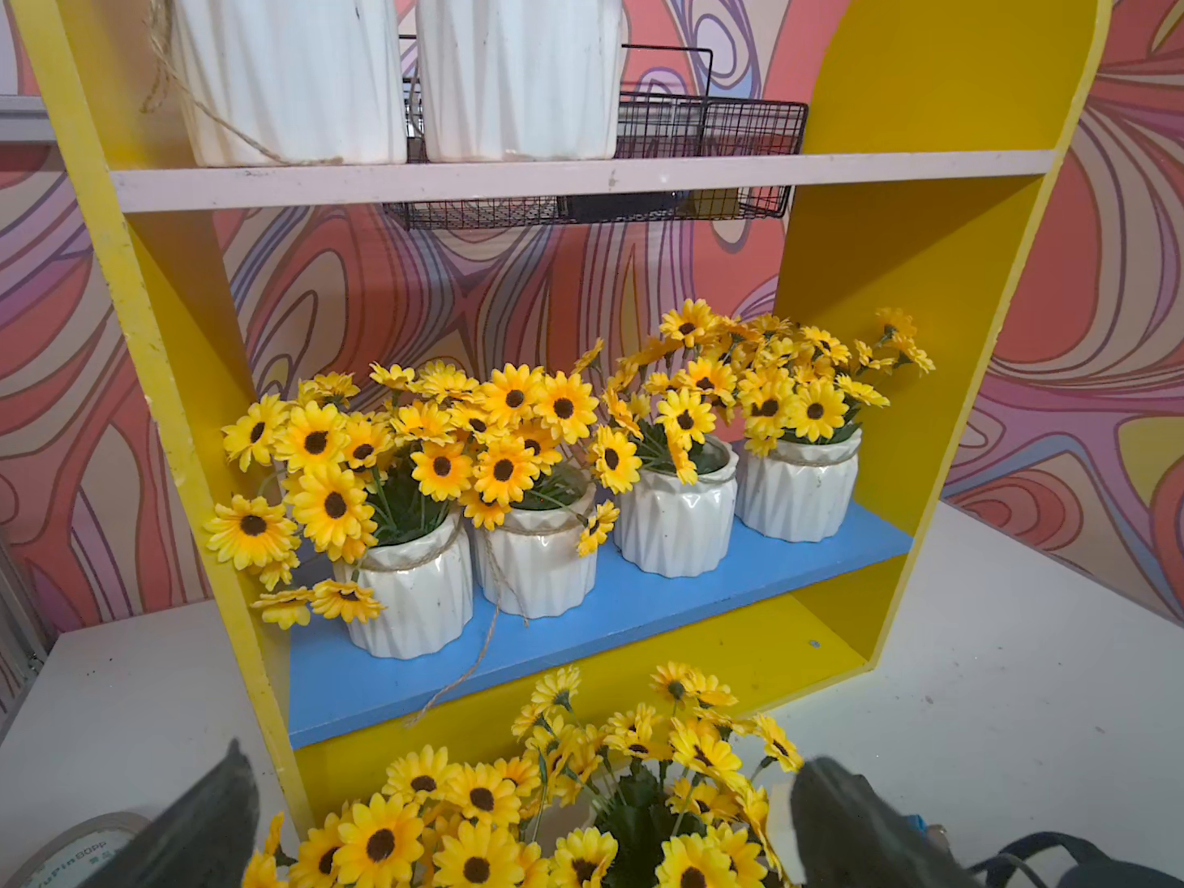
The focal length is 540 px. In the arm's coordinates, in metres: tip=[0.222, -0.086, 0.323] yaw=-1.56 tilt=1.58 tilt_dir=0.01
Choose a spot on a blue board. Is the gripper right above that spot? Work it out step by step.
Blue board: at (352, 691)
Spot straight below the gripper: below the image
Gap right in the image ≈ -0.105 m
Gap up in the image ≈ 0.181 m
Image right, in the arm's axes = (cos(yaw), sin(yaw)) = (cos(-1.56), sin(-1.56)) = (0.011, -1.000)
Image up, in the arm's axes = (-sin(yaw), cos(yaw)) = (1.000, 0.011)
Move = gap right × image right + gap up × image up = -0.105 × (0.011, -1.000) + 0.181 × (1.000, 0.011) = (0.180, 0.107) m
Target = tip + move = (0.222, -0.086) + (0.180, 0.107) = (0.402, 0.021) m
Distance to move = √(0.180² + 0.107²) = 0.209 m
Lined up (within 0.02 m)? 0.209 ≥ 0.02, so no
